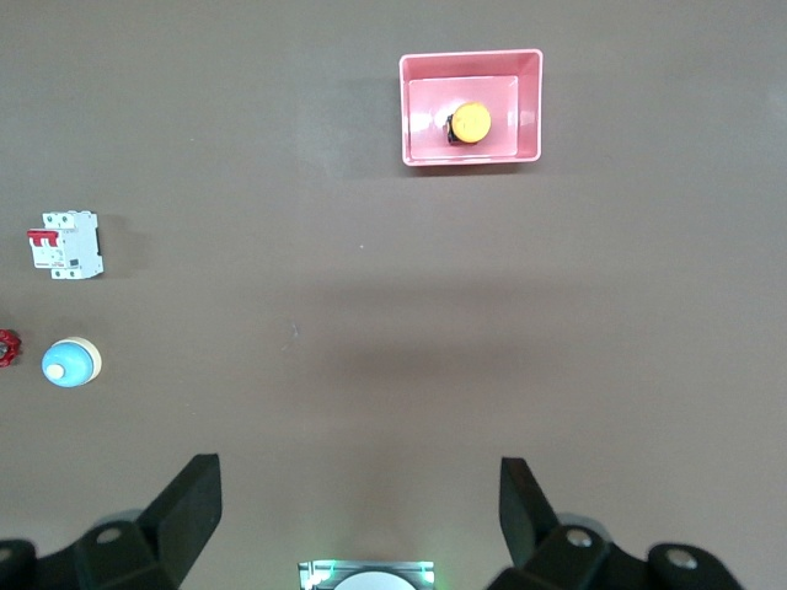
Query: Relative to where the hand is now, is the yellow button left or right? Use a full sentence.
Result: With respect to the fingers, the yellow button is located on the right.
Query: How far ahead of the fingertips, along the approach axis, is the yellow button? Report lengths in m. Use a full sentence.
Result: The forward offset of the yellow button from the gripper's fingertips along the approach axis is 0.337 m.
